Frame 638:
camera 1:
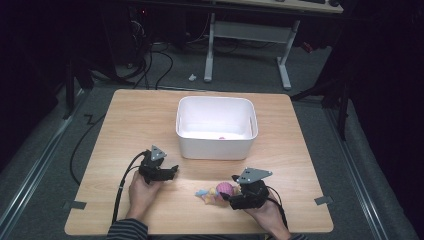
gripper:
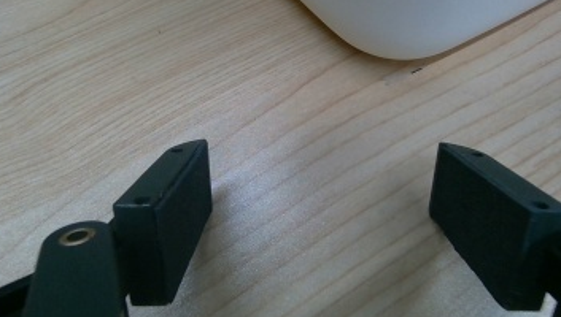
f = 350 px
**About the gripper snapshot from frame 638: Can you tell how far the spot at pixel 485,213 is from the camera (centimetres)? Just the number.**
7.1

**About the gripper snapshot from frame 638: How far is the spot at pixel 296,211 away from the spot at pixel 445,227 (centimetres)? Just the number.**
4.2

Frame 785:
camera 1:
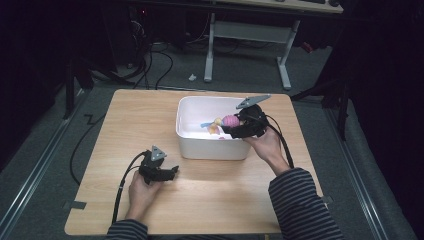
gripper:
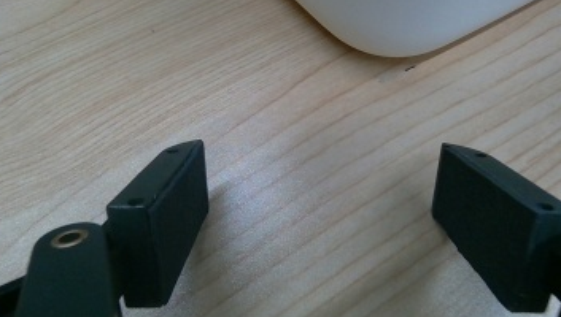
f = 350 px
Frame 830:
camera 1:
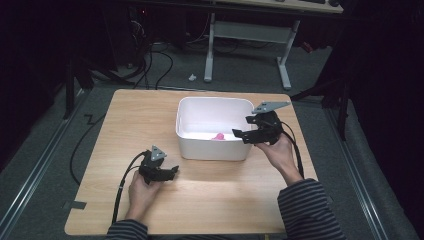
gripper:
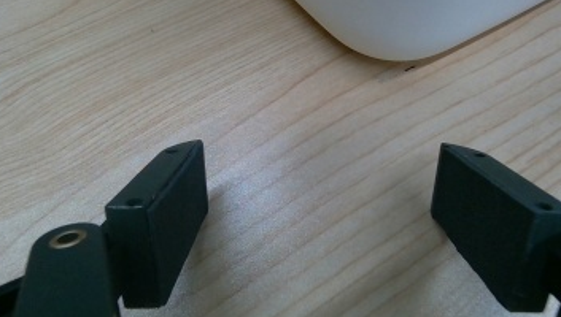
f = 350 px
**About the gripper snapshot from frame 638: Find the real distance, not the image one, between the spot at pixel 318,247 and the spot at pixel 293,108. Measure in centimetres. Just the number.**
5.0

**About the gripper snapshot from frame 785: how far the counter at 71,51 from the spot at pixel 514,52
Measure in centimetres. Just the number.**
17.7

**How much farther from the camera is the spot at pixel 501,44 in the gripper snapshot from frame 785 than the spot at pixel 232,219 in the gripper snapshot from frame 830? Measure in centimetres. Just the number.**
3.2

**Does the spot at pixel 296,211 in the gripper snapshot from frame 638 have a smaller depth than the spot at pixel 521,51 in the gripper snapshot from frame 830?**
Yes

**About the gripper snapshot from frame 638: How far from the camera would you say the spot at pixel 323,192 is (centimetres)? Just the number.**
10.9

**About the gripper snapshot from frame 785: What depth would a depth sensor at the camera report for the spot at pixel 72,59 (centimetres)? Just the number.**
13.3

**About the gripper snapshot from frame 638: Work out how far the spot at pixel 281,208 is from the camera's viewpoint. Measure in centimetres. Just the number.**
10.7

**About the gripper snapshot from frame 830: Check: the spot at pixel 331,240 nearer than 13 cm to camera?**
Yes

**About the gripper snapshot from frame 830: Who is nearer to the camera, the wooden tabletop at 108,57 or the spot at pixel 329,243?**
spot at pixel 329,243

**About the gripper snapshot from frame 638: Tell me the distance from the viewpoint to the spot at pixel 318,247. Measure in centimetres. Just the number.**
10.1

